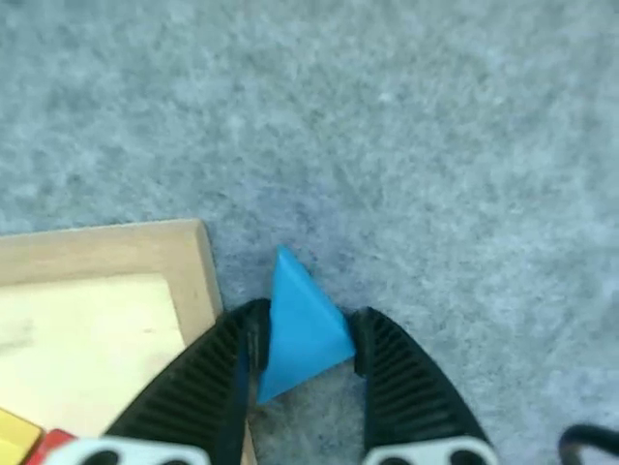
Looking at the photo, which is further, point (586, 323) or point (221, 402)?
point (586, 323)

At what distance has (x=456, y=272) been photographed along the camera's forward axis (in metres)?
0.133

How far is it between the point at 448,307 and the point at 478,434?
0.057m

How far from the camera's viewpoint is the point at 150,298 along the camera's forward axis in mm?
129

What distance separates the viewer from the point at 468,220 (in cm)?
12.6

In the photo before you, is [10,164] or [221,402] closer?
[221,402]

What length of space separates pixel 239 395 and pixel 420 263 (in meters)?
0.065

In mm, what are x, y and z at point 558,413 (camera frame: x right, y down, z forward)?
(81, 61, 149)

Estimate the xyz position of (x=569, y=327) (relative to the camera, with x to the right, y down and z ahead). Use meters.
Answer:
(0.078, 0.030, 0.138)

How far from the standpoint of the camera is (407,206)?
12.6cm

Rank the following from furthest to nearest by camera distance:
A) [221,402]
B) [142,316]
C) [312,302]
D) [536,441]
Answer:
[536,441]
[142,316]
[312,302]
[221,402]

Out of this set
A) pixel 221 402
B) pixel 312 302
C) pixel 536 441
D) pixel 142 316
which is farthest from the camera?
pixel 536 441

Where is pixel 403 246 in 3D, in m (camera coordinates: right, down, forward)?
(0.025, 0.004, 0.130)

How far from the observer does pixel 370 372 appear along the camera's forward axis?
98 mm

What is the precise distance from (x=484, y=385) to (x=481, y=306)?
3.0 cm

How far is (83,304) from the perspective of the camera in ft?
0.429

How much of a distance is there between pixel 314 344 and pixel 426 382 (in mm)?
32

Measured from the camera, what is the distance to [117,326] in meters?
0.133

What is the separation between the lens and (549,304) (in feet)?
0.443

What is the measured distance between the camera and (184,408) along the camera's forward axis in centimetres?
8.7

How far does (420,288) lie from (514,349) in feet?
0.124

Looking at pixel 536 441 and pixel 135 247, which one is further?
pixel 536 441
